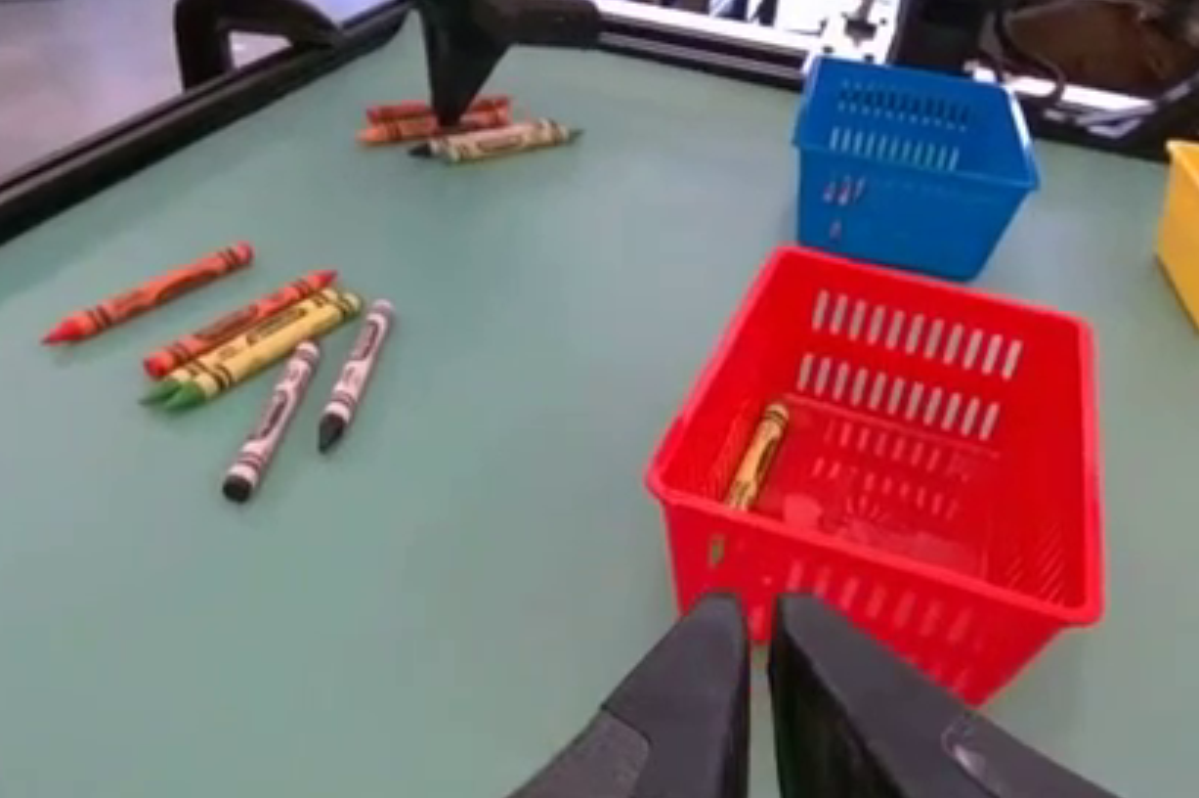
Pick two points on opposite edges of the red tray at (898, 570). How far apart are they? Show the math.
True size ≈ 11.6 cm
Opposite edges: (679, 410), (1105, 533)
Size in pixels = √((1105 − 679)² + (533 − 410)²) = 443 px
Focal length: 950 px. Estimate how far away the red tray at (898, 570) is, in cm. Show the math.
Distance = focal length × true size / size in pixels = 950 × 11.6 / 443 = 24.9 cm
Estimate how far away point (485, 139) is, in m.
0.529
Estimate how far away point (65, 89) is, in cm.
269.7
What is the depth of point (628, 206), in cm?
50.5
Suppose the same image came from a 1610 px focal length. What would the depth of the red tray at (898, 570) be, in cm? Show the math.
Distance = focal length × true size / size in pixels = 1610 × 11.6 / 443 = 42.2 cm
